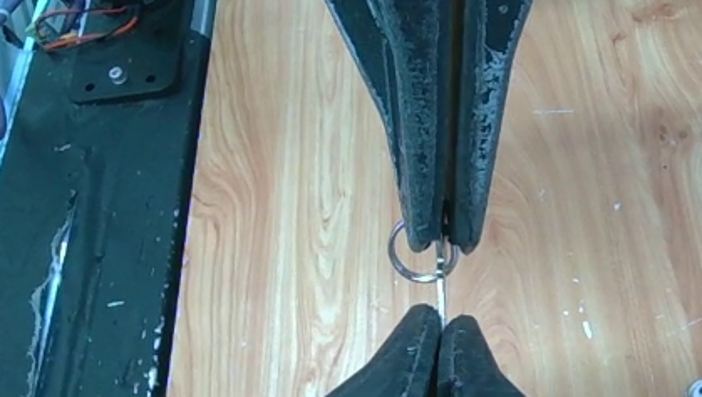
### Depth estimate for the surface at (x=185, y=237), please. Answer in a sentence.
That's 0.425 m.

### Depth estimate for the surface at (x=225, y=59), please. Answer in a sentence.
That's 0.486 m.

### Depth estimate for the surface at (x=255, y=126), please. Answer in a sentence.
That's 0.450 m.

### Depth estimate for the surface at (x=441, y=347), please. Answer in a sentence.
That's 0.120 m.

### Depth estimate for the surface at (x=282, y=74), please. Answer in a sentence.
That's 0.467 m.

